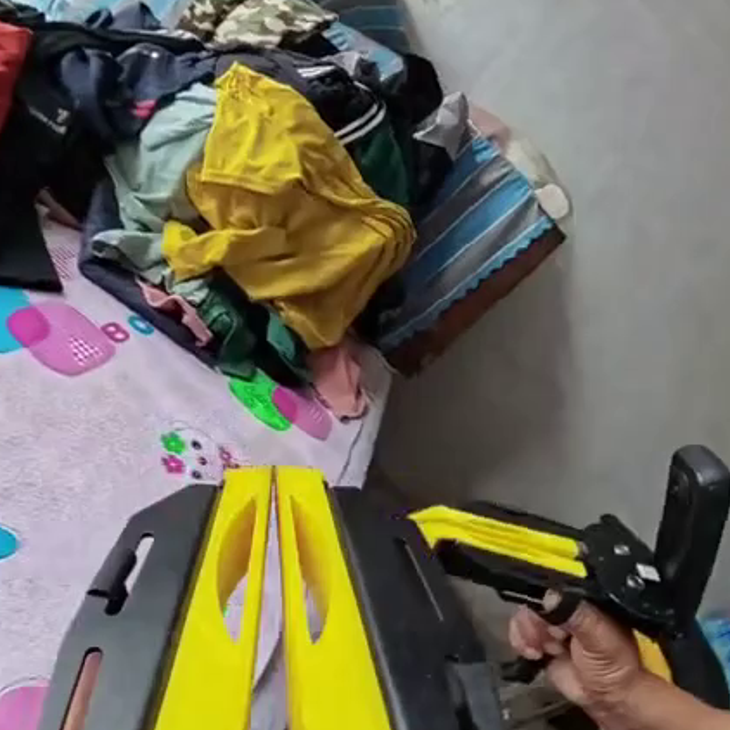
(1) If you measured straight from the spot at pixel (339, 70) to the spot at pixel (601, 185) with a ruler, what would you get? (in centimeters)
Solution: approx. 120.9 cm
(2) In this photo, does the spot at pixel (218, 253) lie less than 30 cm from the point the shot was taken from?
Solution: no
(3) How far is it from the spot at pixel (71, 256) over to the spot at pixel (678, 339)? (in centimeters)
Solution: approx. 189.2 cm
